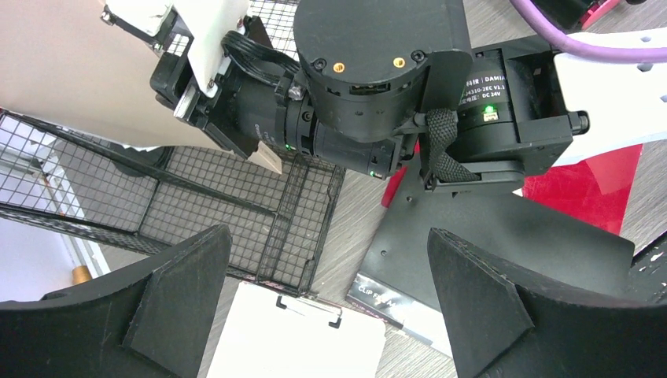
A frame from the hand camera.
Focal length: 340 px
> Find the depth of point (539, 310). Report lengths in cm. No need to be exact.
Its depth is about 7 cm.
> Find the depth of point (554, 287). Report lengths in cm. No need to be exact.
Its depth is about 8 cm.
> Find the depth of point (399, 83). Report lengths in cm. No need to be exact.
Its depth is about 13 cm.
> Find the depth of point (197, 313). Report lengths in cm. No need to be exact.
Its depth is about 11 cm.
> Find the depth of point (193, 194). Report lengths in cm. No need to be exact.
Its depth is about 55 cm.
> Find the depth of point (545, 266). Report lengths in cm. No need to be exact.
Its depth is about 45 cm.
